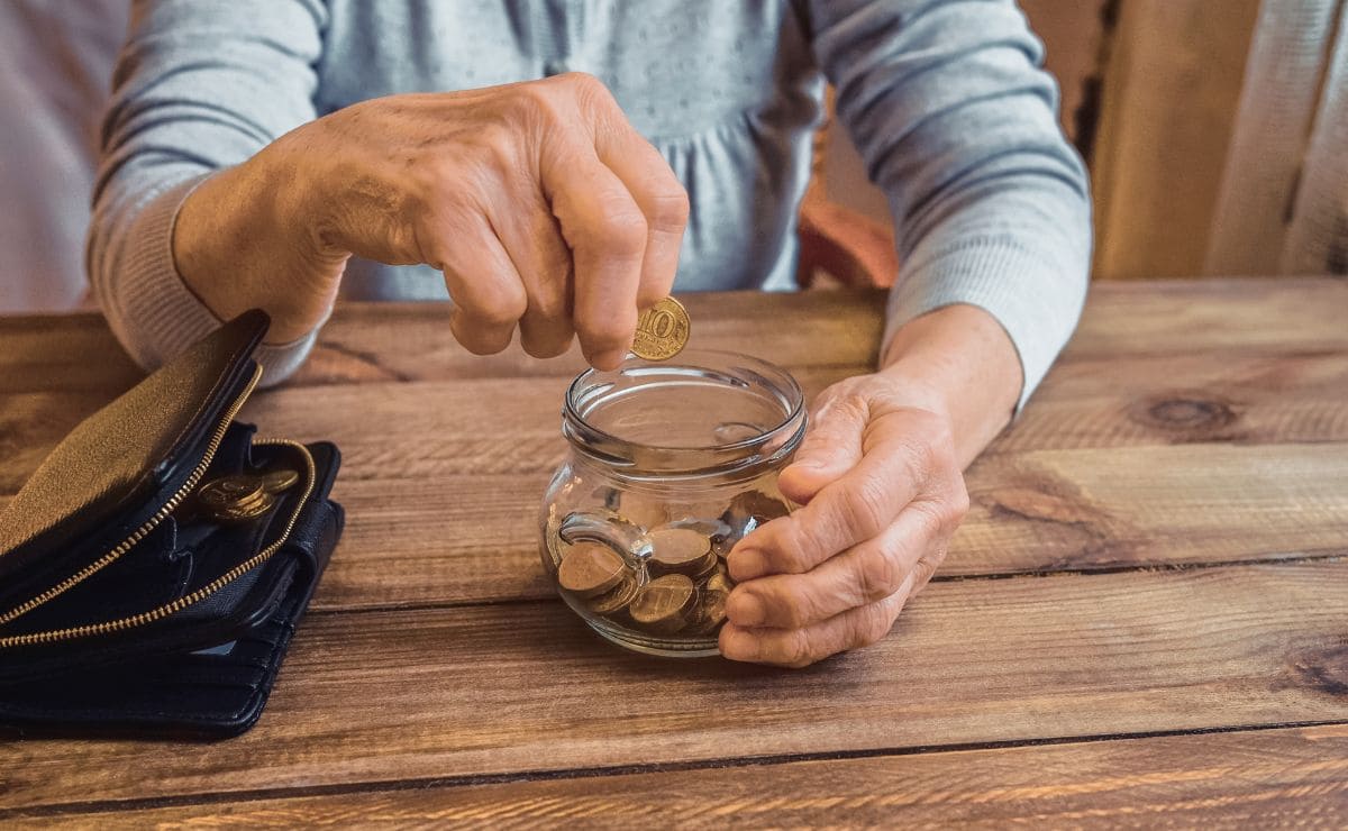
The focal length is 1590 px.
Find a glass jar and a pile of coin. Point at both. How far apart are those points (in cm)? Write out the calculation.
Glass jar: pixel (666, 493), depth ≈ 48.9 cm
Pile of coin: pixel (655, 566), depth ≈ 48.2 cm
Difference in the image plane ≈ 2.2 cm
Depth difference = 48.9 - 48.2 = 0.7 cm
Straight-line distance = sqrt(difference in the image plane^2 + depth difference^2) = sqrt(2.2^2 + 0.7^2) = 2.3 cm
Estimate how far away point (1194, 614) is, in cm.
52.7
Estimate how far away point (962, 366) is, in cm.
62.7
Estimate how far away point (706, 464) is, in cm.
47.9
